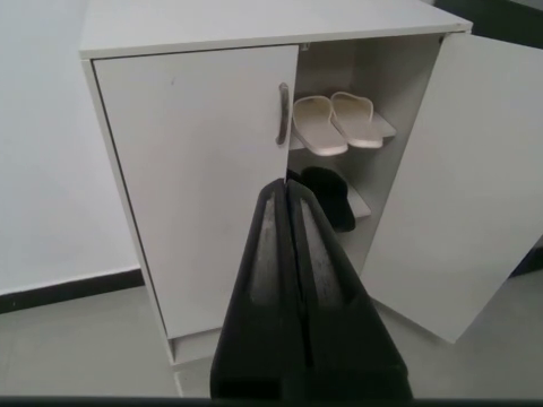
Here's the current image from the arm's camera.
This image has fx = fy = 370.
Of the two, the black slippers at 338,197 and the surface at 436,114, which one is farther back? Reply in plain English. Of the two, the black slippers at 338,197 and the surface at 436,114, the farther is the black slippers at 338,197.
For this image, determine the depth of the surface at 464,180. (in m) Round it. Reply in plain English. Measured from the camera, the surface at 464,180 is 0.62 metres away.
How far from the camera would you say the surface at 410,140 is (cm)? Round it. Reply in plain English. The camera is separated from the surface at 410,140 by 64 centimetres.
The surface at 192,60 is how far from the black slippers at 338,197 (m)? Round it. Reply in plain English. The direct distance between the black slippers at 338,197 and the surface at 192,60 works out to 0.50 metres.
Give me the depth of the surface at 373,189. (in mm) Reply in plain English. The distance between the lens and the surface at 373,189 is 804 millimetres.
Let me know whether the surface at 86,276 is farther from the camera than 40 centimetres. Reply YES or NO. YES
